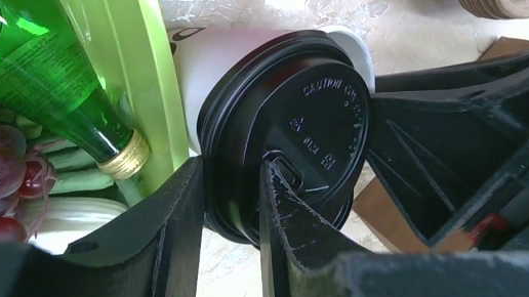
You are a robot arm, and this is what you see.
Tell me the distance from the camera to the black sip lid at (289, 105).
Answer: 0.145 m
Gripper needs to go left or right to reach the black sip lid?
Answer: right
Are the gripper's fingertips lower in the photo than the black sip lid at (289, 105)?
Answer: yes
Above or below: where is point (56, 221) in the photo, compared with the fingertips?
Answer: below
